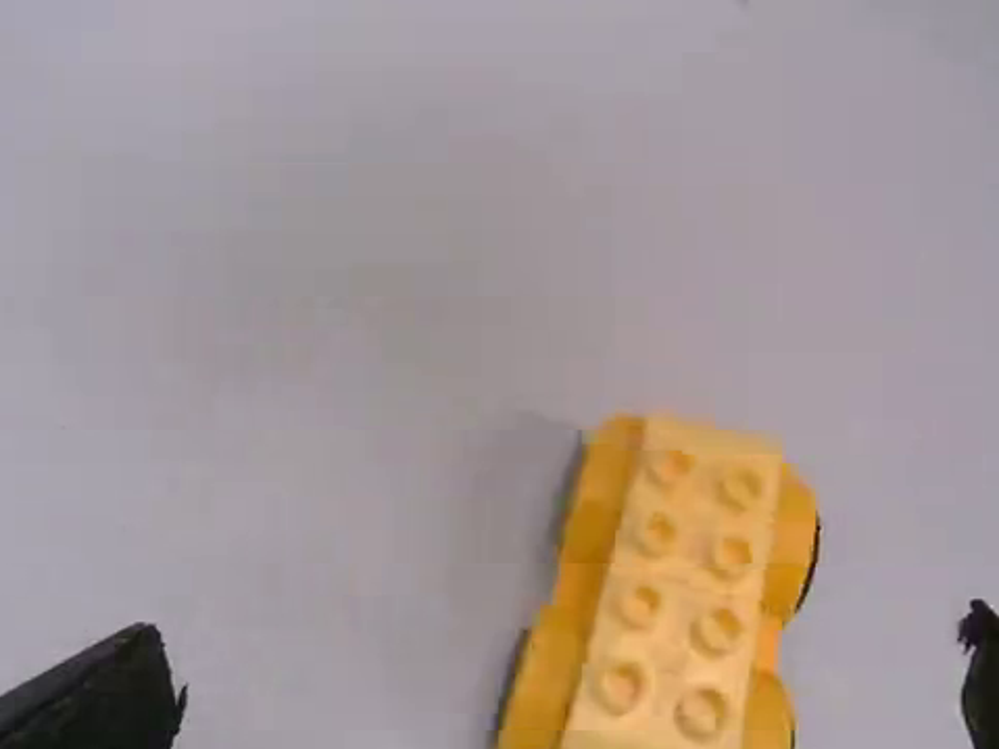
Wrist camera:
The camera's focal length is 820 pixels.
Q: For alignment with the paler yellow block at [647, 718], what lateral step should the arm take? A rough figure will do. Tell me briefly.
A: Best guess: 14 millimeters right.
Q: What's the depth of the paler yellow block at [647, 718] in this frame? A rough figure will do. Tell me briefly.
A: 144 millimeters from the camera.
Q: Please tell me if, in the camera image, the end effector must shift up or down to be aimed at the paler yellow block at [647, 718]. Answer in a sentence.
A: Camera frame says down.
